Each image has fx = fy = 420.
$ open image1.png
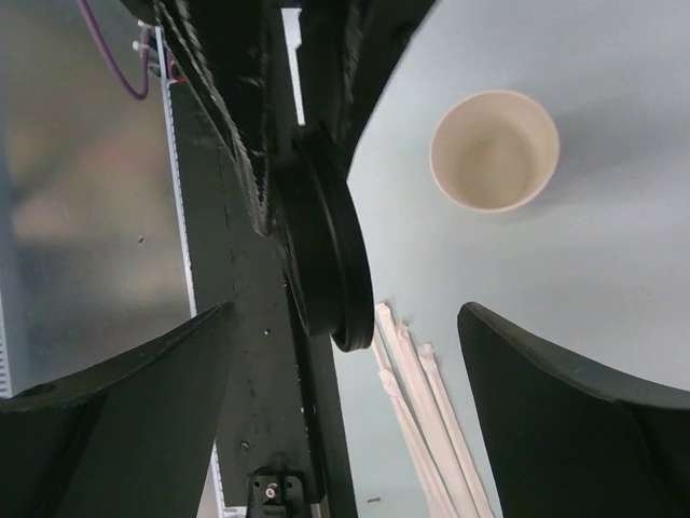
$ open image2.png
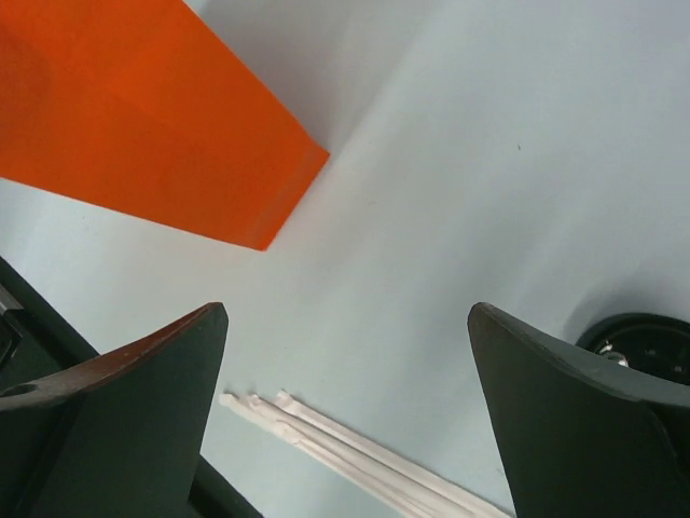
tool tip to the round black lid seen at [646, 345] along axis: 5 cm.
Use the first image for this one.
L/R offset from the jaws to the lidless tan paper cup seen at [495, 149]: 13 cm to the right.
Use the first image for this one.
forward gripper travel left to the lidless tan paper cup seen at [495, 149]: 24 cm.
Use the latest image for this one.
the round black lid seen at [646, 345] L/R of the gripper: Right.
